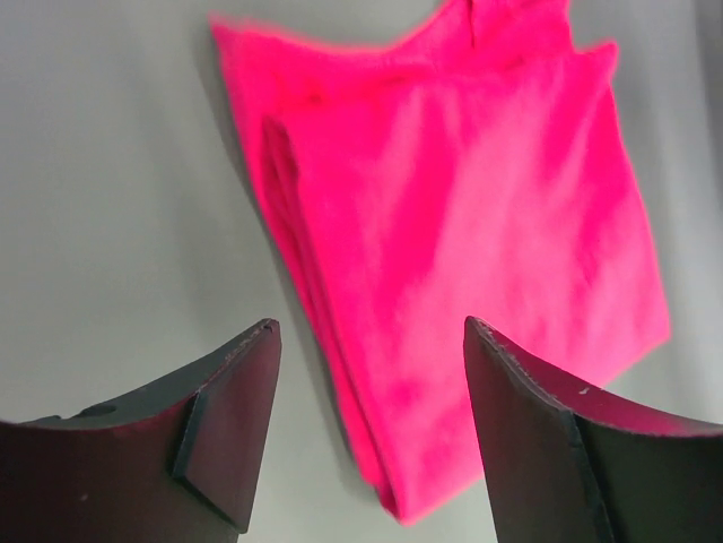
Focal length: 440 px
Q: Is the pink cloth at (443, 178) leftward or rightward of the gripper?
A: Right.
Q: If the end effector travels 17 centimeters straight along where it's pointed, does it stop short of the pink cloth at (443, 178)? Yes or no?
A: No.
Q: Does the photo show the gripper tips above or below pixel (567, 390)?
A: Above.
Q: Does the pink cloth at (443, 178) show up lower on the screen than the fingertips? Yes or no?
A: No.
